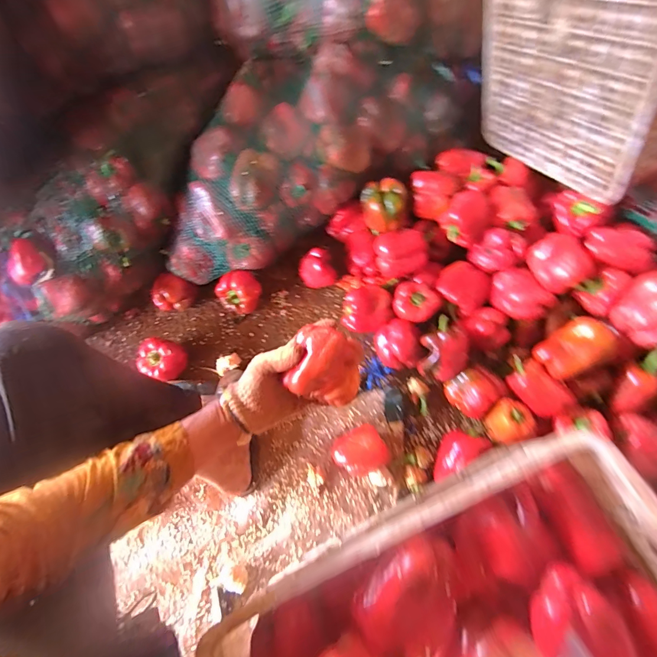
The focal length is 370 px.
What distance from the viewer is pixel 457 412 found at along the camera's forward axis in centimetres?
75.4

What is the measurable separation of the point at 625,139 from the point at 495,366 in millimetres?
451

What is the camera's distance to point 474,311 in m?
0.76

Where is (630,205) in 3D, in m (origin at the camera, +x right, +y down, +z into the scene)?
(0.604, -0.246, 0.736)

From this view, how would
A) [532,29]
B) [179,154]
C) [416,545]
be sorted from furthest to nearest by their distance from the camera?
[179,154], [532,29], [416,545]

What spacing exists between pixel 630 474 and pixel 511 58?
738mm

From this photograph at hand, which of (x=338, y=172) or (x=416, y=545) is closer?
(x=416, y=545)

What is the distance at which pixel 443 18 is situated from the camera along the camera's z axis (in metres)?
0.73

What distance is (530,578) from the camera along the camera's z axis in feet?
1.38

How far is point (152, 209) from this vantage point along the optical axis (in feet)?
2.39

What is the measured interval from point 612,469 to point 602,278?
0.45 m

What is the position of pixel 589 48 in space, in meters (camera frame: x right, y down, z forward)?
(0.402, -0.431, 0.567)

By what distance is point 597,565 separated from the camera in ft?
1.38

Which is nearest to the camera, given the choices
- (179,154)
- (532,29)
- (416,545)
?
(416,545)

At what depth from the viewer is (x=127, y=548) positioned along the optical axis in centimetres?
68.2

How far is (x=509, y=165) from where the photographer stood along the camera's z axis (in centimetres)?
82.0

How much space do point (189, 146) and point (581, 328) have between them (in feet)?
2.81

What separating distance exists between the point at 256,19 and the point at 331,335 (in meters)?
0.75

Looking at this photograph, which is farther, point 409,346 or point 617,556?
point 409,346

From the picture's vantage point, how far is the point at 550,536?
17.28 inches

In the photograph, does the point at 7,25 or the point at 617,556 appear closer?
the point at 617,556

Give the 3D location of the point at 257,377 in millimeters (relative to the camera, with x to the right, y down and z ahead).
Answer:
(-81, 55, 418)

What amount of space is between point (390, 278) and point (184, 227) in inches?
17.85
